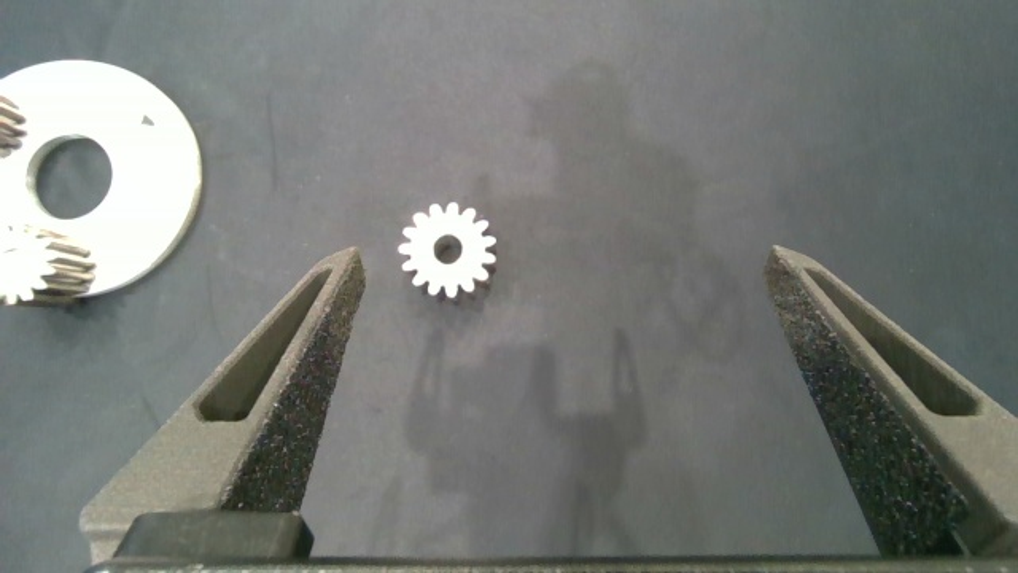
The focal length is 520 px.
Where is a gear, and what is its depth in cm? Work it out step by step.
Pixel: (447, 247)
Edges: (398, 249), (487, 249)
Span in the image = 487 - 398 = 89 px
True span ≈ 4.7 cm
Distance = focal length × true span / span in the image = 520 × 4.7 / 89 = 27.5 cm
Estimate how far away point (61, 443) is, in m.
0.28
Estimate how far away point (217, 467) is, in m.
0.07
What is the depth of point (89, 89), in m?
0.30
